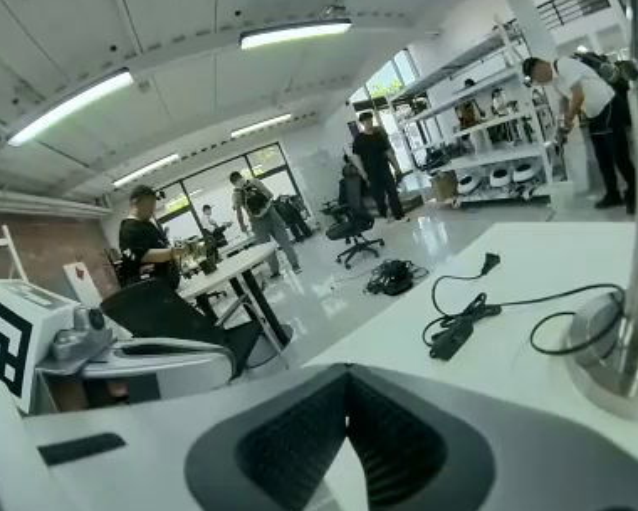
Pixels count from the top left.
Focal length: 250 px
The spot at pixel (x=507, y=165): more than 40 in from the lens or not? yes
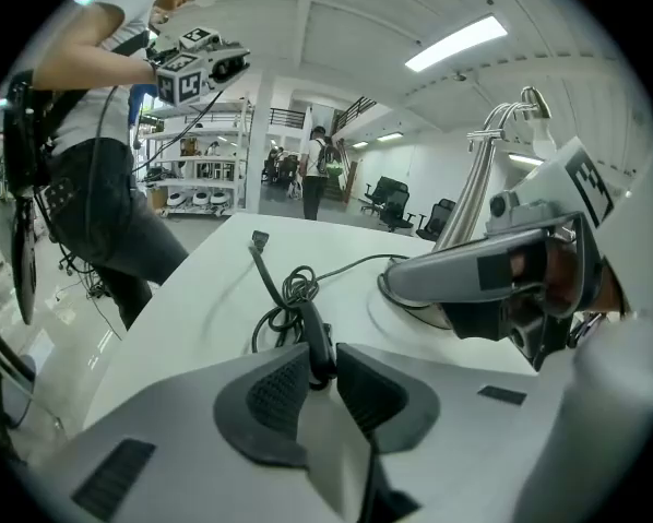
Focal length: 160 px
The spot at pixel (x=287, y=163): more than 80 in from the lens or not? yes
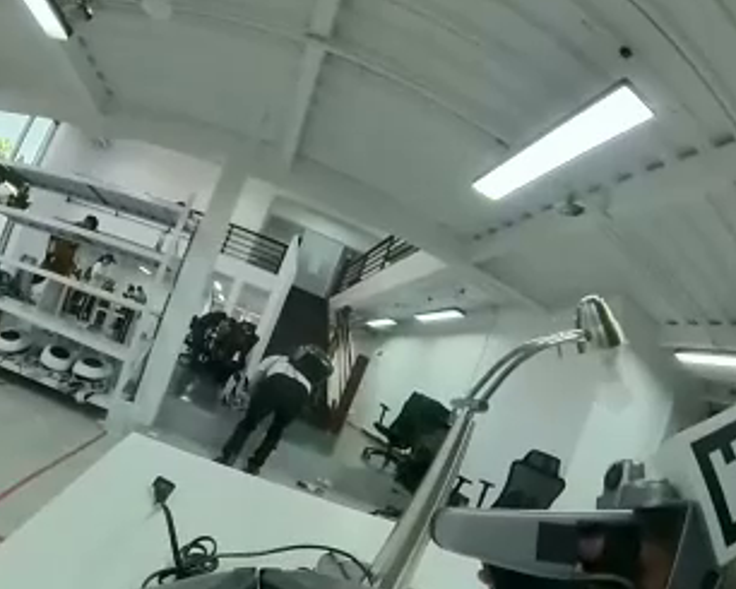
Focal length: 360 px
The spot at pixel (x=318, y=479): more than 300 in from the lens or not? no
